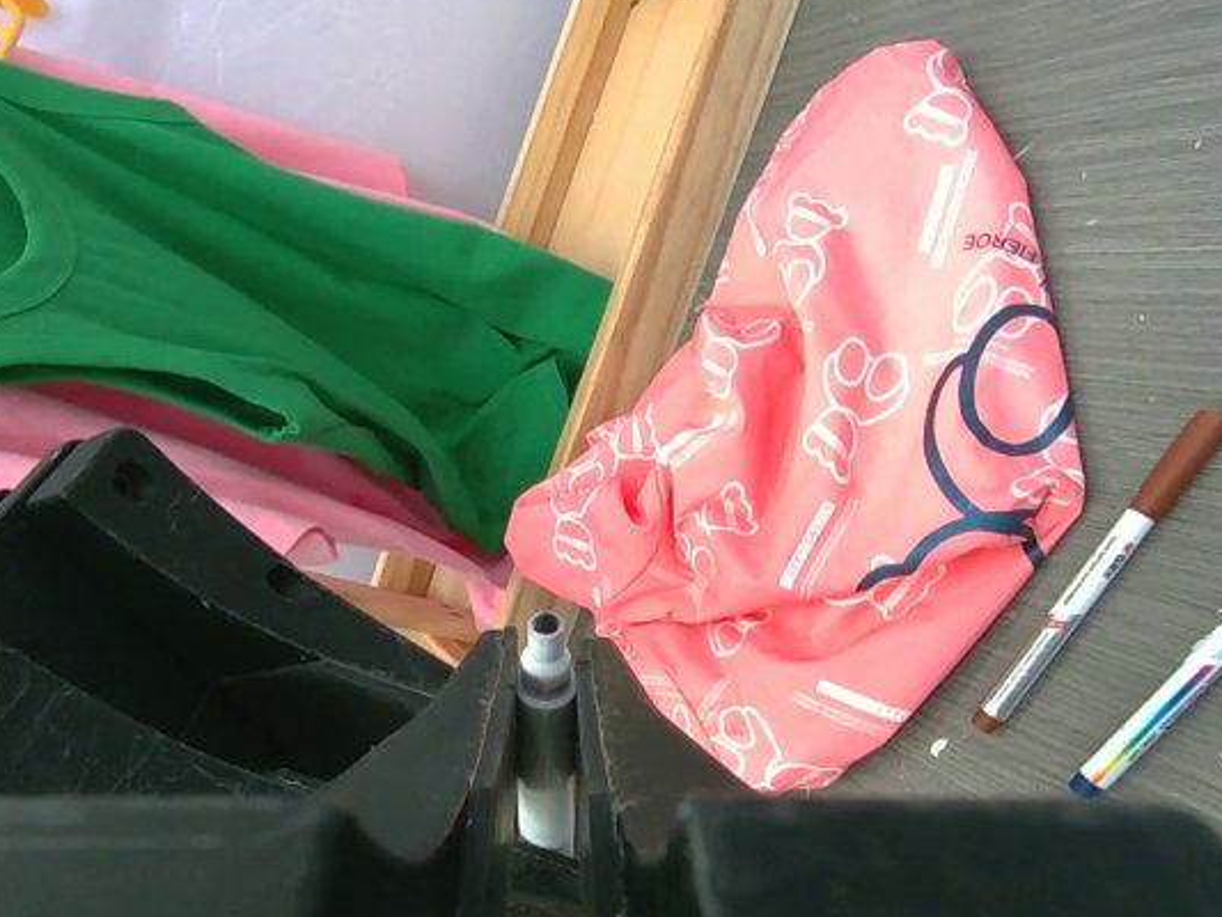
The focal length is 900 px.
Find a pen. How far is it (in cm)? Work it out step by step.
Pixel: (1207, 429)
Edges: (976, 726), (1219, 413)
Apparent size = √((1219 − 976)² + (726 − 413)²) = 396 px
True size ≈ 14.1 cm
Depth = focal length × true size ÷ apparent size = 900 × 14.1 ÷ 396 = 32.0 cm
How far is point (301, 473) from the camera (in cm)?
53.3
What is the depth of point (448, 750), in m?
0.093
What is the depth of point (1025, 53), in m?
0.423
